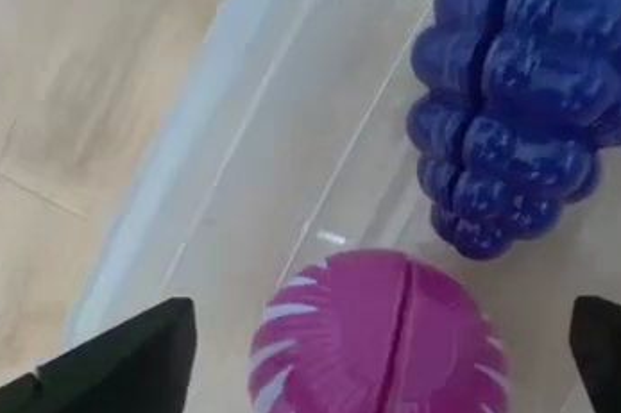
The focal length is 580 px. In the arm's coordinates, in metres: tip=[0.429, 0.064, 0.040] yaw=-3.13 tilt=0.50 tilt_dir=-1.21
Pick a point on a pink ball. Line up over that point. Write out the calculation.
Pink ball: at (376, 381)
Spot straight below the gripper: (389, 327)
Offset right in the picture ≈ -0.001 m
Offset up in the picture ≈ -0.009 m
Picture right, in the arm's axes = (cos(yaw), sin(yaw)) = (cos(-3.13), sin(-3.13)) = (-1.000, -0.012)
Picture up, in the arm's axes = (-sin(yaw), cos(yaw)) = (0.012, -1.000)
Move = offset right × picture right + offset up × picture up = -0.001 × (-1.000, -0.012) + (-0.009) × (0.012, -1.000) = (0.001, 0.009) m
Goal = tip + move = (0.429, 0.064) + (0.001, 0.009) = (0.430, 0.073) m
Distance to move = √(0.001² + 0.009²) = 0.009 m
Lined up before the move (within 0.02 m)? 0.009 < 0.02, so yes
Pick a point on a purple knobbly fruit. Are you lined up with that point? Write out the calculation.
Purple knobbly fruit: at (548, 81)
Spot straight below the gripper: (389, 327)
Offset right in the picture ≈ 0.031 m
Offset up in the picture ≈ 0.044 m
Picture right, in the arm's axes = (cos(yaw), sin(yaw)) = (cos(-3.13), sin(-3.13)) = (-1.000, -0.012)
Picture up, in the arm's axes = (-sin(yaw), cos(yaw)) = (0.012, -1.000)
Move = offset right × picture right + offset up × picture up = 0.031 × (-1.000, -0.012) + 0.044 × (0.012, -1.000) = (-0.030, -0.044) m
Goal = tip + move = (0.429, 0.064) + (-0.030, -0.044) = (0.399, 0.020) m
Distance to move = √((-0.030)² + (-0.044)²) = 0.053 m
Lined up (within 0.02 m)? 0.053 ≥ 0.02, so no
